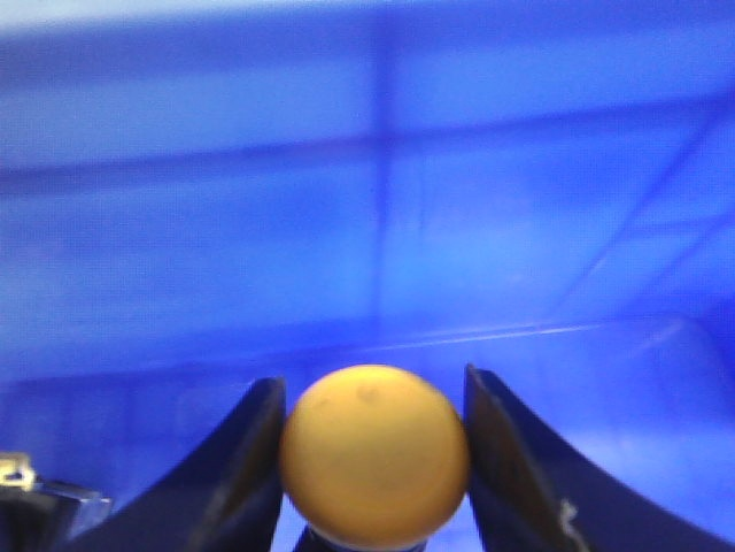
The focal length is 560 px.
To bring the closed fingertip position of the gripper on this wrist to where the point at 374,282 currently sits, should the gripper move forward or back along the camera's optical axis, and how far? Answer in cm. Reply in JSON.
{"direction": "forward", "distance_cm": 5.3}

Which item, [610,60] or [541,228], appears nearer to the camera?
[610,60]

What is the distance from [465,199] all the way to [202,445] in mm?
79

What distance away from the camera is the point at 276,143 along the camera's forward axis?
0.107 metres

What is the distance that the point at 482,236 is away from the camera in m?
0.151

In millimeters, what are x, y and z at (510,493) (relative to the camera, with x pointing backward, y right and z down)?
(-84, 22, 34)

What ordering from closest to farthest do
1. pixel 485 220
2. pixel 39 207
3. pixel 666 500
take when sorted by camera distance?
pixel 39 207 < pixel 485 220 < pixel 666 500

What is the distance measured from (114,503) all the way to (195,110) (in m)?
0.159

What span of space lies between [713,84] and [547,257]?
0.068 m

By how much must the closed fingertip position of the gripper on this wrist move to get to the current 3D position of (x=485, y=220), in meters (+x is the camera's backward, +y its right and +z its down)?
(-0.026, 0.028, -0.043)

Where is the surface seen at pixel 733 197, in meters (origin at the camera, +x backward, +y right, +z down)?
(-0.149, 0.097, -0.017)

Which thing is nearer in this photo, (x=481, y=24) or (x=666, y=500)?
(x=481, y=24)

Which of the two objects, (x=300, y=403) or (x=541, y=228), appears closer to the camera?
(x=300, y=403)

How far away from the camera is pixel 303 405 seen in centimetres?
10.4

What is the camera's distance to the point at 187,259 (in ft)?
0.467

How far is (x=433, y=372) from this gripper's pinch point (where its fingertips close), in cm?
10.3

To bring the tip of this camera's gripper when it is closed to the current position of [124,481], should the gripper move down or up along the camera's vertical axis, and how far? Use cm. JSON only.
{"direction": "down", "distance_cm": 4.5}

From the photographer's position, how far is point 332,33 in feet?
0.284

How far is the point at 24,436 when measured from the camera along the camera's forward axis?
20.5 cm

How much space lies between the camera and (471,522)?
19.7 cm

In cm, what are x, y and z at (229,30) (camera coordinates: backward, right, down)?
(-8.4, -2.0, -3.4)

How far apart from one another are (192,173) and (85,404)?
0.456 feet

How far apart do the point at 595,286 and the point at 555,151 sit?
0.288 feet

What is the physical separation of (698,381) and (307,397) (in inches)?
6.90

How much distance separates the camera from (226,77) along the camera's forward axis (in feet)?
0.299

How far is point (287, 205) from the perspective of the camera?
0.126 meters

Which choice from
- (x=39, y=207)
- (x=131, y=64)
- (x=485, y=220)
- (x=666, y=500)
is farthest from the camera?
(x=666, y=500)
